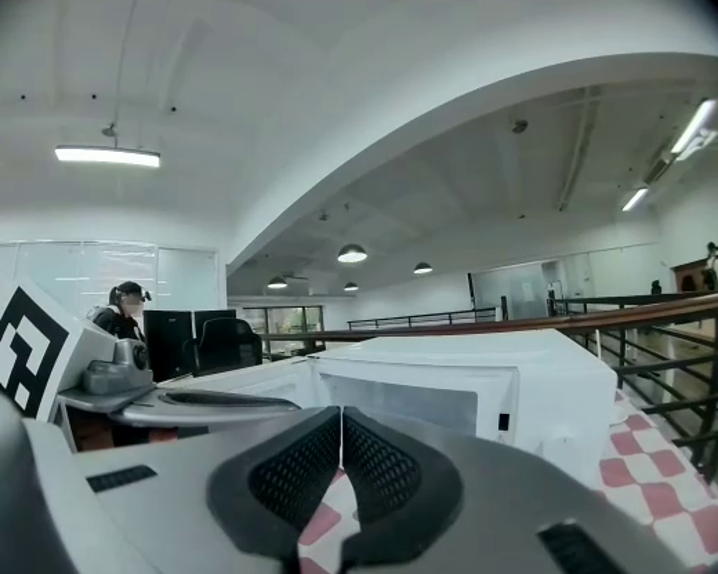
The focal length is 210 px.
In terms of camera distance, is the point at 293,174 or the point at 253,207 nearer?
the point at 293,174

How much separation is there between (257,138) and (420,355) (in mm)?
3482

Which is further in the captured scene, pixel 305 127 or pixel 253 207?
pixel 253 207

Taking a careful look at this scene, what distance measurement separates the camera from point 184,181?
2.583 meters

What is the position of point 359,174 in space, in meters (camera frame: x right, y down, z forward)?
(0.012, -0.863, 1.518)

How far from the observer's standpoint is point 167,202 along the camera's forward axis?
2419 millimetres

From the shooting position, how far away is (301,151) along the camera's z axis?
1.860m

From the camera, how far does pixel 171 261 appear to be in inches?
95.54

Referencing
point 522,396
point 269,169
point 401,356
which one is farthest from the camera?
point 269,169

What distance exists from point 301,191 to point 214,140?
6.687 ft

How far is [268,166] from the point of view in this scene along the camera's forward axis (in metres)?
2.359

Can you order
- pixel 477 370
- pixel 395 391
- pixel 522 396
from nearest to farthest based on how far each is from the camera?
pixel 522 396 < pixel 477 370 < pixel 395 391

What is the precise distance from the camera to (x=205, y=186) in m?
2.846

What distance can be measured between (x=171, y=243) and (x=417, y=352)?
3646mm

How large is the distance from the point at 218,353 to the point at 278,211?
1.515m

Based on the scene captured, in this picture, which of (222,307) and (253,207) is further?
(222,307)

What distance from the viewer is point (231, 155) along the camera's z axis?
2625 millimetres

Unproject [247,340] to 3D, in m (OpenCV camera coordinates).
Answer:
(-0.742, 0.345, 1.247)

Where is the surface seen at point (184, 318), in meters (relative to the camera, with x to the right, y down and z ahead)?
(-1.287, 0.202, 1.238)

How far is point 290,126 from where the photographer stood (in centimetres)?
207.1

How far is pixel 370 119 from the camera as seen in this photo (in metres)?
1.278

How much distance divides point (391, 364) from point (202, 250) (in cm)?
359.1

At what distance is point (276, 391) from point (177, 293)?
3267mm
